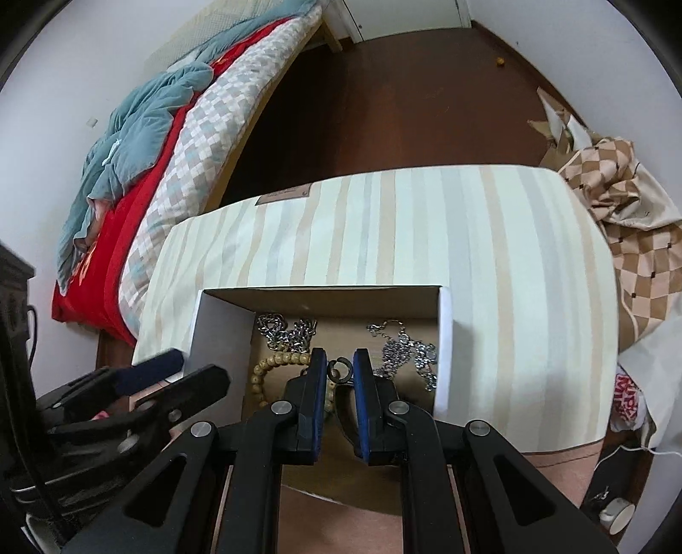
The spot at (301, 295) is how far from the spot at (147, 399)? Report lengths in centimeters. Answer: 10.7 centimeters
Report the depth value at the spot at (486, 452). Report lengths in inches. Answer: 2.1 inches
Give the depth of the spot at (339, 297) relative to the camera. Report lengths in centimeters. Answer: 15.5 centimeters
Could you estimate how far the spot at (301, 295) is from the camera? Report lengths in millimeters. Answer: 160 millimeters
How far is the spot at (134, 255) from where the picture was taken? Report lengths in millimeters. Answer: 355 millimeters
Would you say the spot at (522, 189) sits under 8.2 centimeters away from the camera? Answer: no
